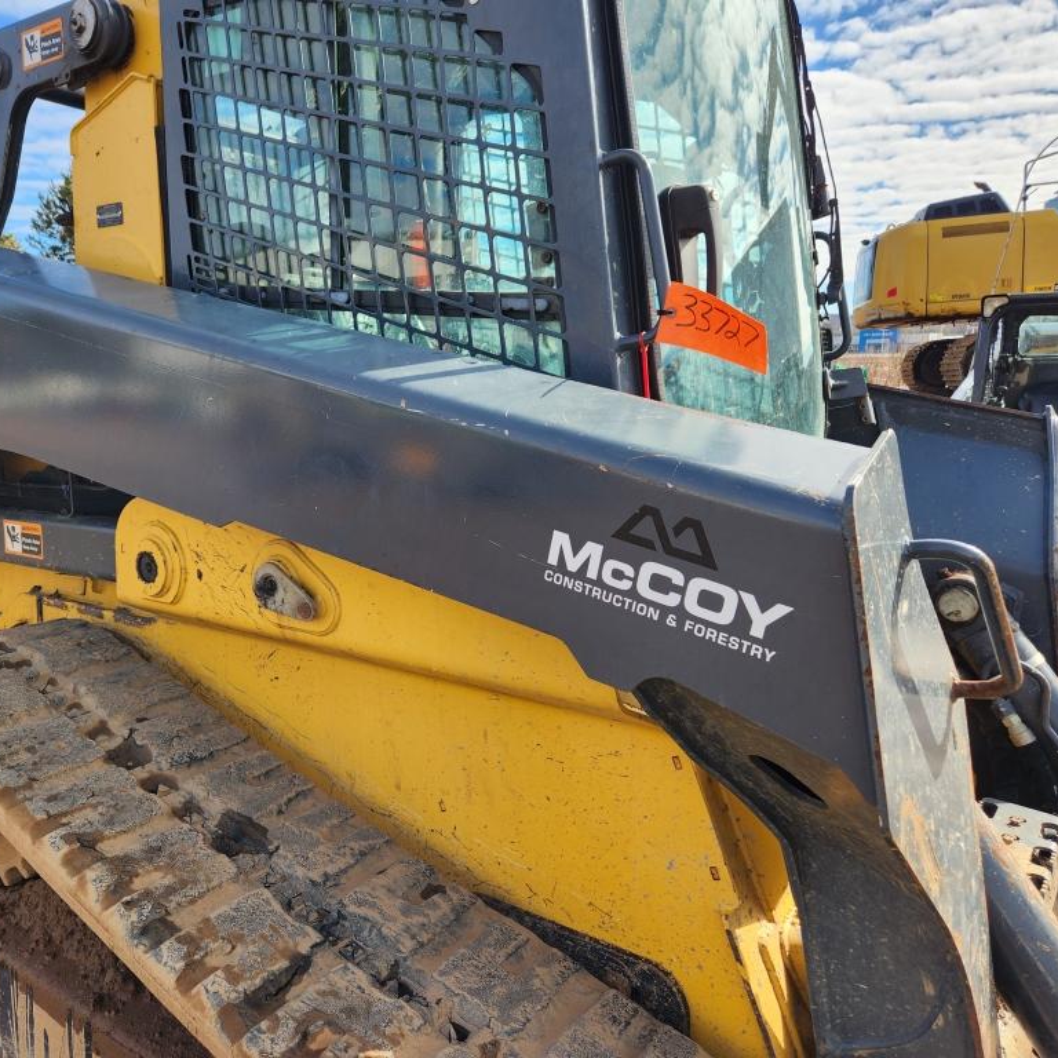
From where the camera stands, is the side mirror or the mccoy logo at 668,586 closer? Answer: The mccoy logo
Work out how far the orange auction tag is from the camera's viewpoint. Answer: 2.53 metres
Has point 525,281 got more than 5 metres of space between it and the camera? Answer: No
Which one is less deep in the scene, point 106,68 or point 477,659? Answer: Point 477,659
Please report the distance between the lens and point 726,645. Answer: 2.06 metres
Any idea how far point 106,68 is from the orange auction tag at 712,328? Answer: 1.47 metres
